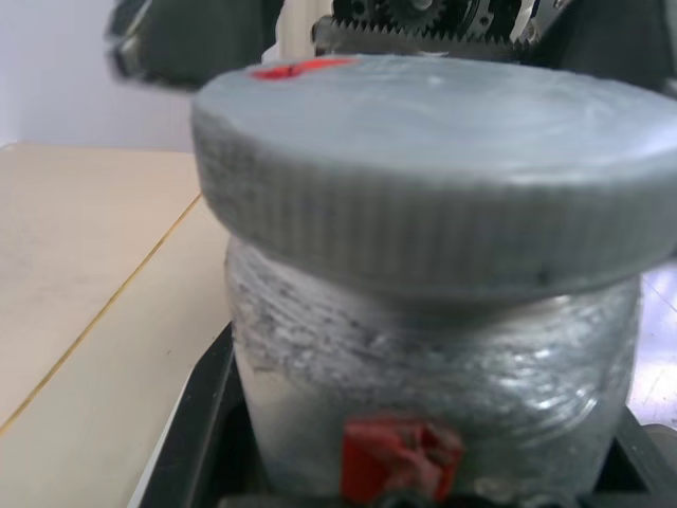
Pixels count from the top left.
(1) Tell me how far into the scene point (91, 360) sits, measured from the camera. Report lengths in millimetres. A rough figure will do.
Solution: About 280 millimetres
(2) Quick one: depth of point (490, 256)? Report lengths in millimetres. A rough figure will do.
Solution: About 55 millimetres
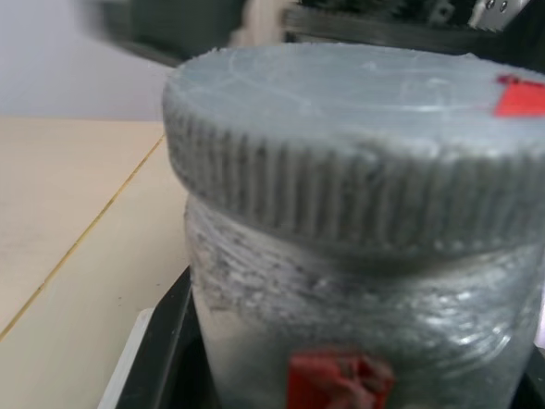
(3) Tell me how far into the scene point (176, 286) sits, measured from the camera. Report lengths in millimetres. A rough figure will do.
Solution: About 74 millimetres
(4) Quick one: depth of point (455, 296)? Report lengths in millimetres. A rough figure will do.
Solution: About 56 millimetres
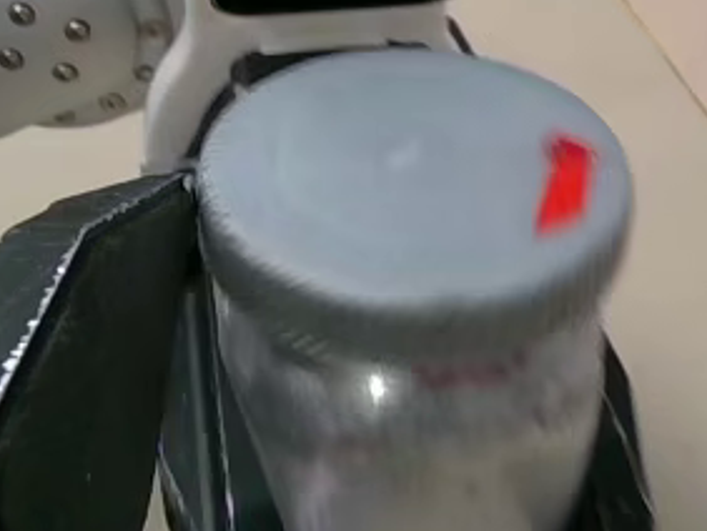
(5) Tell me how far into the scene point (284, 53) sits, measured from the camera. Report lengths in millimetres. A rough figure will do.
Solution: About 166 millimetres
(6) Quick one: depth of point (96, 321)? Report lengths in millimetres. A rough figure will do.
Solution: About 75 millimetres
